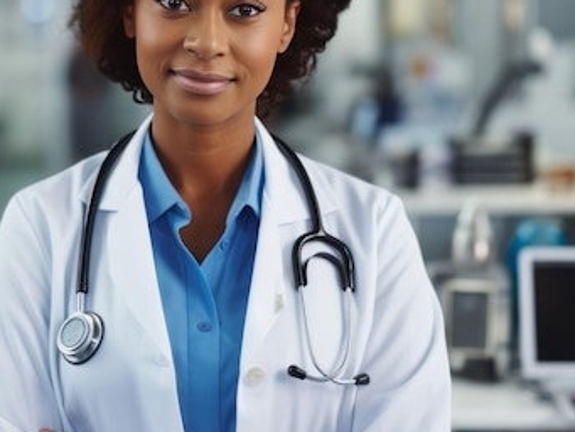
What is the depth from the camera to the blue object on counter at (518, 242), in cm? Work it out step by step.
Edge pixels: (561, 225), (510, 340)
Actual span parallel to the image plane ≈ 29.9 cm
Span in pixels = √((561 - 510)² + (340 - 225)²) = 126 px
Focal length ≈ 1260 px
Depth = focal length · actual span / span in pixels = 1260 · 29.9 / 126 = 299.0 cm
